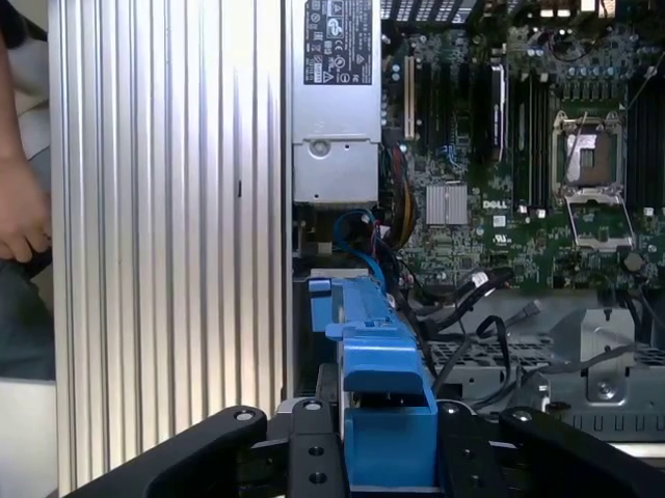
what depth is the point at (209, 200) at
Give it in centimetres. about 47.4 centimetres
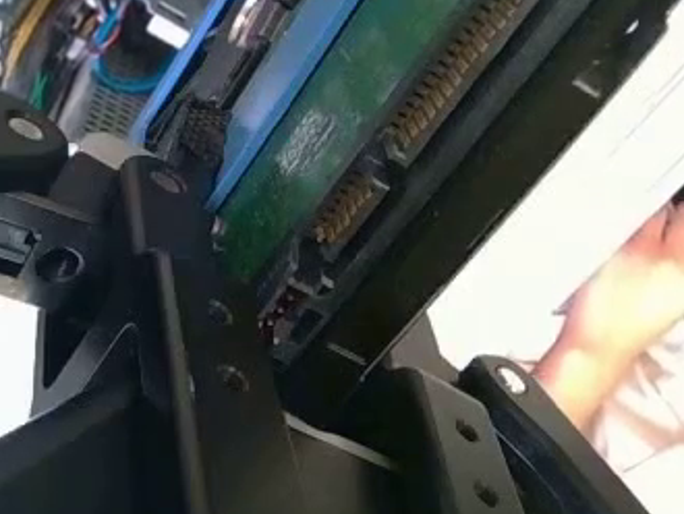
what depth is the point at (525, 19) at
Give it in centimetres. about 9.0 centimetres
